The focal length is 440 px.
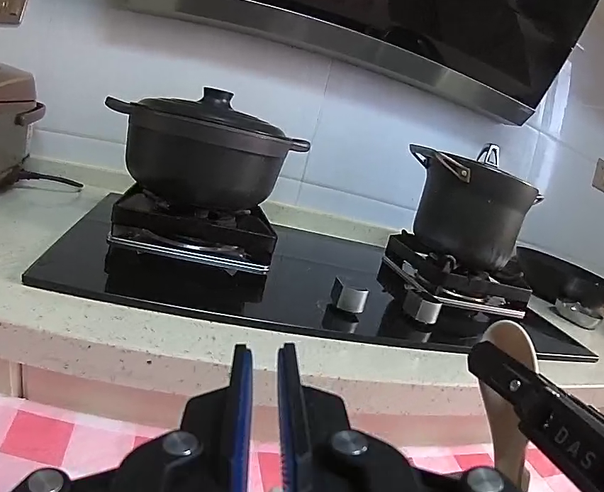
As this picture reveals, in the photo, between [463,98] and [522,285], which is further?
[463,98]

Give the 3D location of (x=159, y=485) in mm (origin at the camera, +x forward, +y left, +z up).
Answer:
(63, 23, -40)

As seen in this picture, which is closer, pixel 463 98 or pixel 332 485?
pixel 332 485

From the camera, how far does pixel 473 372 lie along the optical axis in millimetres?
212

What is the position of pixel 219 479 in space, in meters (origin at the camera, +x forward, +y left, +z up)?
(0.070, 0.014, -0.042)

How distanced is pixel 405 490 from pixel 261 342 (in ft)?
1.094

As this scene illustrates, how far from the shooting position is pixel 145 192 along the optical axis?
1.788 feet

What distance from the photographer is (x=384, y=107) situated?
3.044ft

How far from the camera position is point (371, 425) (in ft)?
1.335

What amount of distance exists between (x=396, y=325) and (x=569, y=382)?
253 mm

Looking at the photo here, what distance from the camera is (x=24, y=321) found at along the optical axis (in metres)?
0.299

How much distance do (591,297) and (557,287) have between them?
0.110 metres

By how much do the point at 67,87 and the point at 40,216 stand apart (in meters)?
0.367

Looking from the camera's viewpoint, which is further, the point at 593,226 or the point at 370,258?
the point at 593,226

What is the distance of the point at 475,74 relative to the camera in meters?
0.824

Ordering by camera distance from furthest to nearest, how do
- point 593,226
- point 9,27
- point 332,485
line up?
point 593,226 → point 9,27 → point 332,485

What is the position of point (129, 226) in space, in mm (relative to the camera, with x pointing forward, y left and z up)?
(513, 213, 24)

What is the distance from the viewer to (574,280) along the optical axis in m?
0.897

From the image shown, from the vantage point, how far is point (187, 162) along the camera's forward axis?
1.682 feet

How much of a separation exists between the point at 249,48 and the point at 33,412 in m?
0.765

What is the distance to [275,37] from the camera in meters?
0.803

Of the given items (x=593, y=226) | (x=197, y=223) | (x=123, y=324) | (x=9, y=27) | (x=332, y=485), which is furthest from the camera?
(x=593, y=226)

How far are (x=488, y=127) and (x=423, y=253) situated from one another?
0.499 metres
